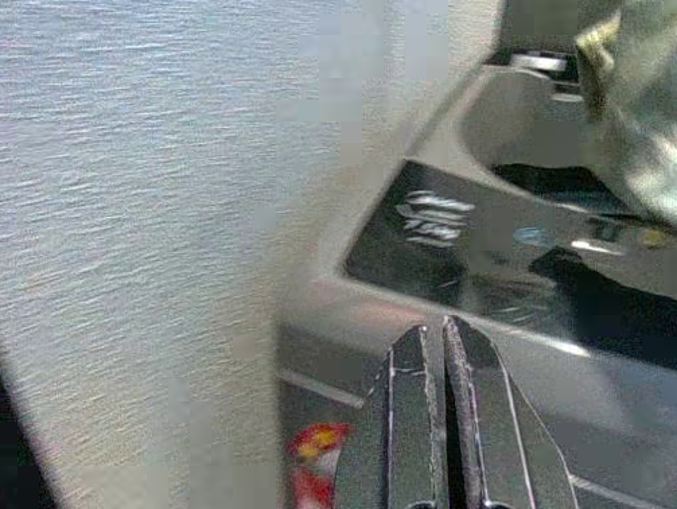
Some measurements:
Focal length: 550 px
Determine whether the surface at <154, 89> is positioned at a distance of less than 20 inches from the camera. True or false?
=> true
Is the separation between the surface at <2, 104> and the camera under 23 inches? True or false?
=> true
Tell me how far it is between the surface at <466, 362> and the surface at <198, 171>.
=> 13.0 inches or so.
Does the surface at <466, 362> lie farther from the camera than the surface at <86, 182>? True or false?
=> false
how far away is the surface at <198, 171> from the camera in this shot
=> Close to 15.2 inches.
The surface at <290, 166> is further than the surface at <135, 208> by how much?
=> It's 6.2 inches farther away.
